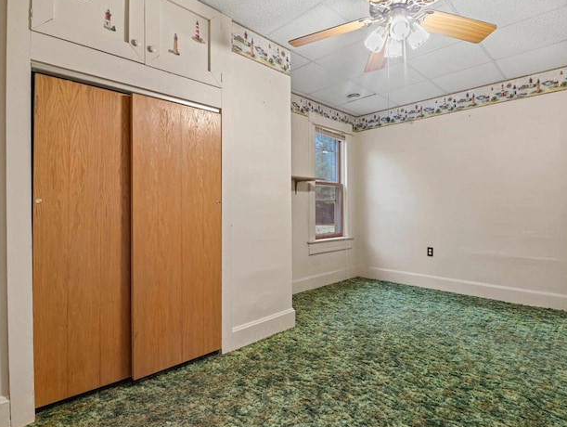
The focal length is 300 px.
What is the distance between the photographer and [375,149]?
4.67 metres

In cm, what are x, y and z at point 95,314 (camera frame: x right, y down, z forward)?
(-110, 58, 174)

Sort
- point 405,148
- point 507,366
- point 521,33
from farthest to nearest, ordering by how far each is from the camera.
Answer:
point 405,148 > point 521,33 > point 507,366

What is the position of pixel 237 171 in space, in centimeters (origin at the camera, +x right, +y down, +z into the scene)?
(-37, -33, 236)

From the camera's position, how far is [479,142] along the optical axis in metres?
3.73

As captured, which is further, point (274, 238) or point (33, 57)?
point (274, 238)

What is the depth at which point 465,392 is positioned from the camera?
1.80m

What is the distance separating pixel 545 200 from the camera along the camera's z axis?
333cm

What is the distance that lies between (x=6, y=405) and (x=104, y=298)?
23.8 inches

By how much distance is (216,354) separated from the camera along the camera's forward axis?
224 centimetres

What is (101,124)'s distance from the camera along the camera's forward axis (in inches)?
69.1

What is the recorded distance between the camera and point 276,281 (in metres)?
2.66

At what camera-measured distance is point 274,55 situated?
2.67 metres

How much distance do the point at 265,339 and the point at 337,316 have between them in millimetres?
878

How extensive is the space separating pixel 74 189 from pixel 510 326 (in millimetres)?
3630

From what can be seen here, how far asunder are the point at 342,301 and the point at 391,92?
2656mm

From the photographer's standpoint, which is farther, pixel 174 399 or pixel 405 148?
pixel 405 148

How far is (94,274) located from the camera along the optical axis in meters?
1.74

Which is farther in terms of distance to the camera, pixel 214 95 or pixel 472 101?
pixel 472 101

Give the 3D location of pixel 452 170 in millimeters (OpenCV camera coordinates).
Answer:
(2173, -556, 3936)

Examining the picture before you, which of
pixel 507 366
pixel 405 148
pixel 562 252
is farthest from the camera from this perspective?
pixel 405 148

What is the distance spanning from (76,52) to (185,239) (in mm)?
1229

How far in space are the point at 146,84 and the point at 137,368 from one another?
1762 millimetres
